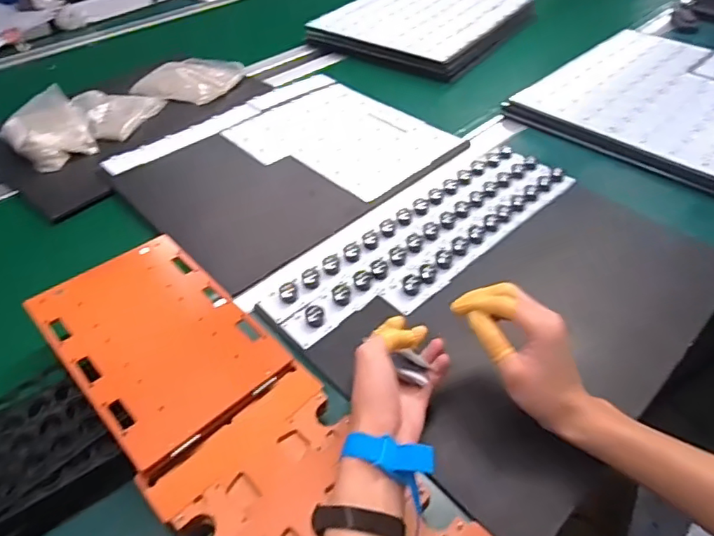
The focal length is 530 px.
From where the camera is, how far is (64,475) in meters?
0.443

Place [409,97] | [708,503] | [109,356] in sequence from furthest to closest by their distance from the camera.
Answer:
[409,97]
[109,356]
[708,503]

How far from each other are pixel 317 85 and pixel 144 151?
1.222 ft

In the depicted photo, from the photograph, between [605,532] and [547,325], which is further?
[605,532]

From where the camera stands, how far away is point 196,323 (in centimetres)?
53.4

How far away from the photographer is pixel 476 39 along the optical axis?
44.02 inches

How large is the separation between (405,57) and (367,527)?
886mm

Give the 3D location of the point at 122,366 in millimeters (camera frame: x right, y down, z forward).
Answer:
(-218, 90, 492)

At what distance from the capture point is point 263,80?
1.016 metres

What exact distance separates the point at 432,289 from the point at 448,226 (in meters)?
0.112

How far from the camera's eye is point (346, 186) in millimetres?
780

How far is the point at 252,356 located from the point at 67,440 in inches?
6.64

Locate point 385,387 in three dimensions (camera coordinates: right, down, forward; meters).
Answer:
(0.022, 0.094, 0.436)

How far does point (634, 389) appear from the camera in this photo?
1.879ft

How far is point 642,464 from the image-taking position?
17.70 inches

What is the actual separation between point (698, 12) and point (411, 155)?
3.019 feet

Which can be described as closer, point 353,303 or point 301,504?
point 301,504

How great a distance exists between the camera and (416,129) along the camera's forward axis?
0.904 metres

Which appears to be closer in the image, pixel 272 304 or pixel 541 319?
pixel 541 319

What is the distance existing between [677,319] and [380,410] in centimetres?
38.1

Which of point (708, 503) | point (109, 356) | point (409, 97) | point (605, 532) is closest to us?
point (708, 503)

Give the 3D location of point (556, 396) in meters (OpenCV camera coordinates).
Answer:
(0.167, 0.106, 0.468)

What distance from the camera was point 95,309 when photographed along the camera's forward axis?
0.530m
